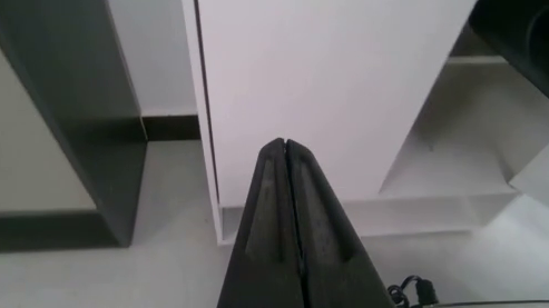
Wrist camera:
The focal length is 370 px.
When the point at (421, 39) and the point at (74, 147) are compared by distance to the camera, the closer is the point at (421, 39).
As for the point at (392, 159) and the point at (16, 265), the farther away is the point at (16, 265).
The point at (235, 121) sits 42.3 cm from the camera.
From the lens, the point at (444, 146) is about 64.9 cm away.
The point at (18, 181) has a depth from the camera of 46.2 cm.
